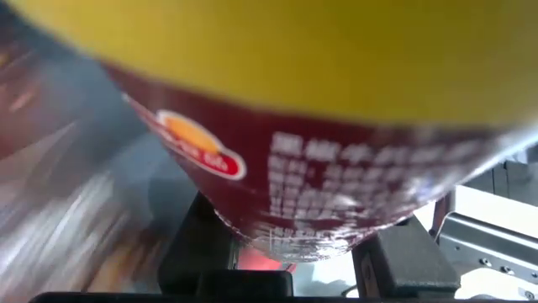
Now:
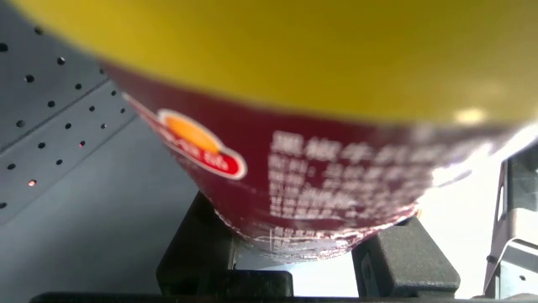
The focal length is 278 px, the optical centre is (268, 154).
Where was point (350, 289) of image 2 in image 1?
hidden
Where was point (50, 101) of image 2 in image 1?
out of view
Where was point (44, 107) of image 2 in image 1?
out of view
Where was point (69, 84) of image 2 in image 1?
out of view
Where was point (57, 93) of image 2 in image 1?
out of view
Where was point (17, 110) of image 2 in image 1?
out of view
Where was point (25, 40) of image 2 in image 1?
out of view
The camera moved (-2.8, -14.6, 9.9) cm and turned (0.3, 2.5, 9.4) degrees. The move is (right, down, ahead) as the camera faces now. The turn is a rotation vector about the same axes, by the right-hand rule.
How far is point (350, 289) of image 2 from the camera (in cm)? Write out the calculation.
Match in image 1: hidden, so can't triangulate
Estimated depth ≈ 21.8 cm
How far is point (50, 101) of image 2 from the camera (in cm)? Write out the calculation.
Match in image 1: out of view, so can't triangulate
Estimated depth ≈ 21.5 cm
